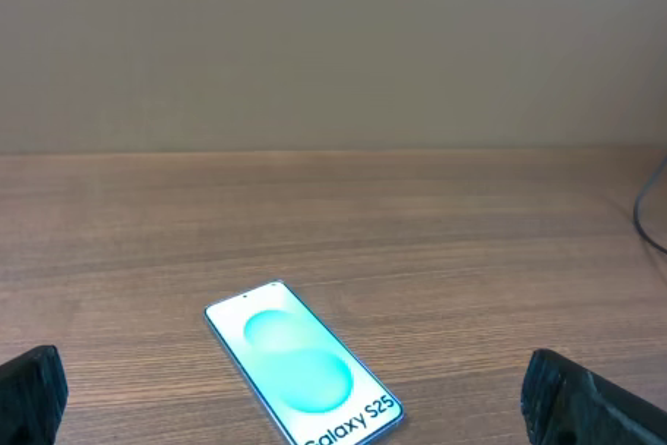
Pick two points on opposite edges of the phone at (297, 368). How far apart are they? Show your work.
True span: about 6.5 cm
Edge pixels: (258, 395), (338, 341)
Span in pixels = sqrt((338 - 258)^2 + (395 - 341)^2) = 97 px
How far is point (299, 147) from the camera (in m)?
0.629
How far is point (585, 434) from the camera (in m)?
0.076
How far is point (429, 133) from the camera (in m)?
0.652
